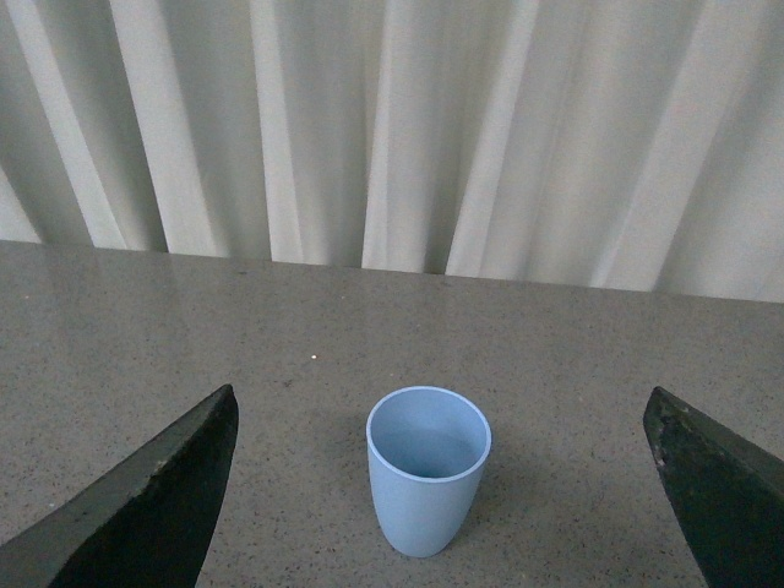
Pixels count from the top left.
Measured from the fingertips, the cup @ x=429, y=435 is 27.1 cm away.
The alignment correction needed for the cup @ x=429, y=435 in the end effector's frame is 1.9 cm right and 19.7 cm down.
